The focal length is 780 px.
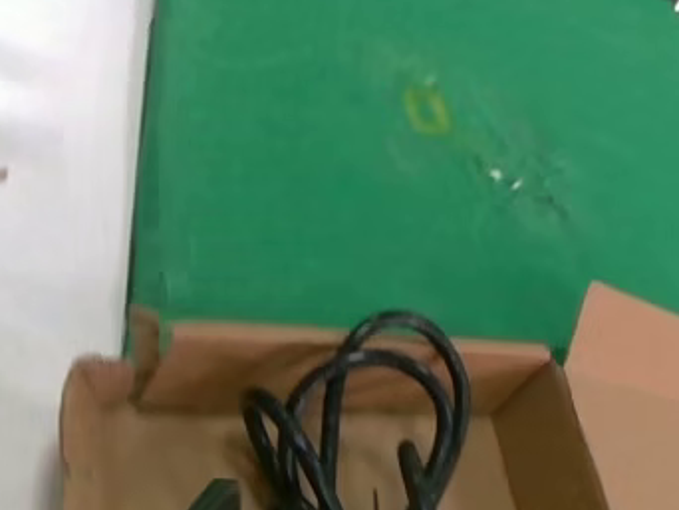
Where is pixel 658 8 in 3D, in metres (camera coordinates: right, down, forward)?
(0.342, -0.265, 0.783)

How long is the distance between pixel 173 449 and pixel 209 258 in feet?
0.30

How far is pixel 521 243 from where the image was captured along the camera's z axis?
1.553ft

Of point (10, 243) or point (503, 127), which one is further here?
point (503, 127)

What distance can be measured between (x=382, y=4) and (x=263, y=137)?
7.44 inches

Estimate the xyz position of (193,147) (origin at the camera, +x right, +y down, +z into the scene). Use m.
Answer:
(-0.073, -0.055, 0.403)

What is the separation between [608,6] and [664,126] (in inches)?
6.33

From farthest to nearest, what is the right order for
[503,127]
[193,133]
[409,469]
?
1. [503,127]
2. [193,133]
3. [409,469]

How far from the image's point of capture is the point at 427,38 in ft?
1.82

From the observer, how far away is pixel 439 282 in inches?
16.74

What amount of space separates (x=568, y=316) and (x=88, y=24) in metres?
0.32

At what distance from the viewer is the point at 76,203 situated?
1.198 feet

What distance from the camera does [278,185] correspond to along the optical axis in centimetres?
41.4

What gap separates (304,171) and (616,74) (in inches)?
14.51

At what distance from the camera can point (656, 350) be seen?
41.7 centimetres

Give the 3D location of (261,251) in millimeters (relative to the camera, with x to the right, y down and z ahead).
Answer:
(-37, -3, 385)

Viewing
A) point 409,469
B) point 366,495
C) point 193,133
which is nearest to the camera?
point 409,469

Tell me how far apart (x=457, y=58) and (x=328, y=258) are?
0.769 feet

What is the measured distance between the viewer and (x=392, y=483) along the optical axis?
34.3 centimetres

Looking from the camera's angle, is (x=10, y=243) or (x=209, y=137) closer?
(x=10, y=243)

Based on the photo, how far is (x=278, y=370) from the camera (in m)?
0.31

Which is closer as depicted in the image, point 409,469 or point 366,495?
point 409,469

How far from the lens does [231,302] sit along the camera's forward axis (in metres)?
0.36
